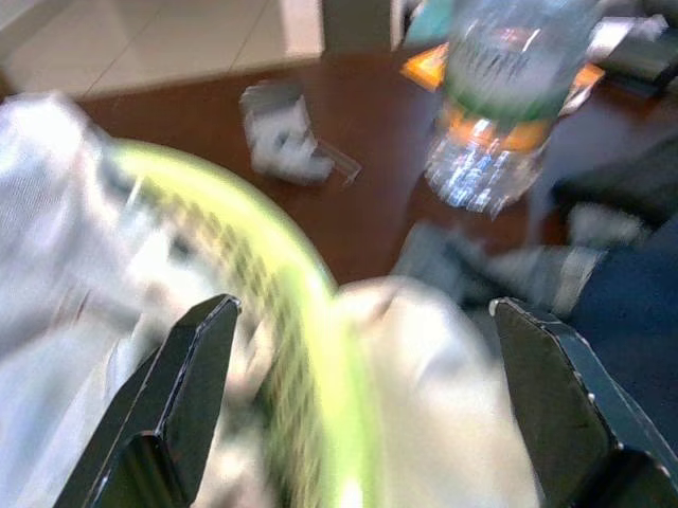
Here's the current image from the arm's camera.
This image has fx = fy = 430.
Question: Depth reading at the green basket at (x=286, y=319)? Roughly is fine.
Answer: Depth: 16 cm.

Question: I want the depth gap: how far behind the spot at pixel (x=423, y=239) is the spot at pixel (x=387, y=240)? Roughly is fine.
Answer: About 5 cm further away.

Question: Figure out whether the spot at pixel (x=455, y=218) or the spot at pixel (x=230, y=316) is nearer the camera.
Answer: I'd say the spot at pixel (x=230, y=316).

